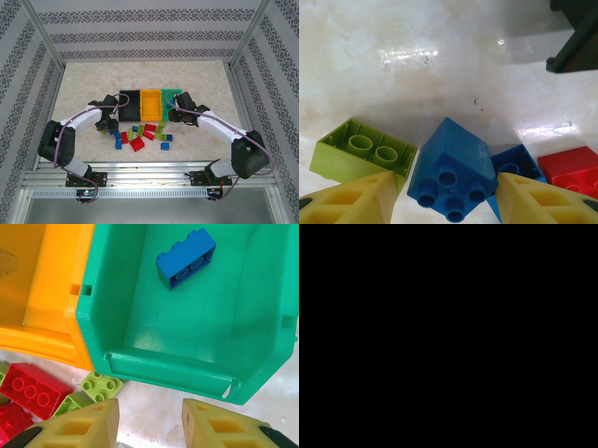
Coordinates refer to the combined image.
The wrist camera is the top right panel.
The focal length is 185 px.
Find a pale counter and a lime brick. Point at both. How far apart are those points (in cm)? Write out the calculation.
Pale counter: at (439, 70), depth ≈ 10.3 cm
Lime brick: at (359, 149), depth ≈ 9.5 cm
Gap in the image plane ≈ 6.0 cm
Depth gap = 10.3 - 9.5 = 0.8 cm
Straight-line distance = √(gap in the image plane² + depth gap²) = √(6.0² + 0.8²) = 6.1 cm
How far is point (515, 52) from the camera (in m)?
0.098
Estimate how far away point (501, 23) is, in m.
0.093
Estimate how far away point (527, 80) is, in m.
0.103
